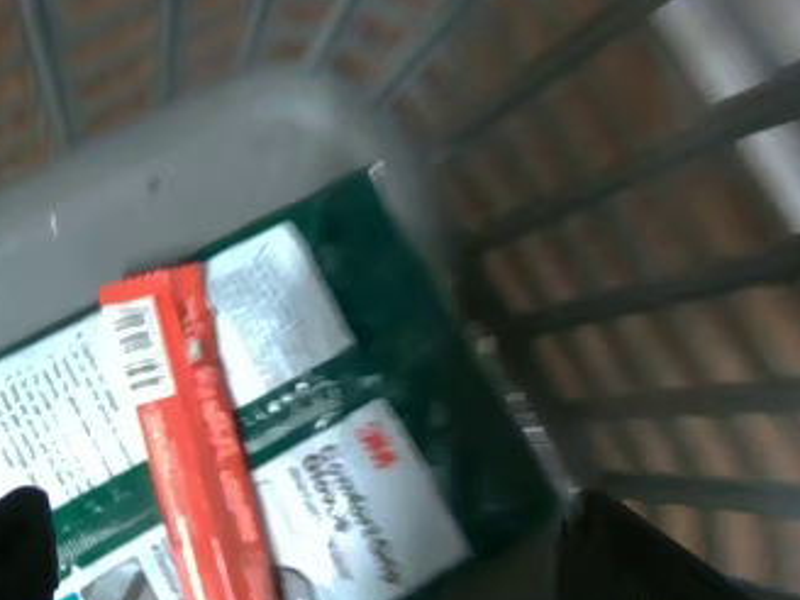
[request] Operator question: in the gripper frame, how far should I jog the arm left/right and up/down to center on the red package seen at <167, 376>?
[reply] Left by 0.042 meters, then down by 0.073 meters.
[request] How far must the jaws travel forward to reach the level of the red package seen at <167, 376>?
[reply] 0.137 meters.
